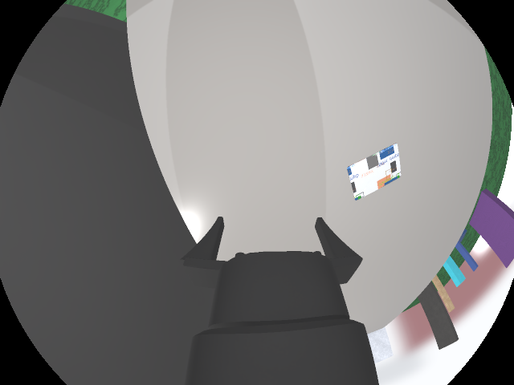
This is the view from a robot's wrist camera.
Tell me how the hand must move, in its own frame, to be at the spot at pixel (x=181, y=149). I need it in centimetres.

Left 10.2 cm, then up 3.4 cm, then forward 8.8 cm.

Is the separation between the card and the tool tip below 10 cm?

No.

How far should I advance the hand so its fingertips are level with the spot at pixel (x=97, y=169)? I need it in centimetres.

Around 14.7 cm.

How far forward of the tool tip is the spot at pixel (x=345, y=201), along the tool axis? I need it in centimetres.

Around 7.8 cm.

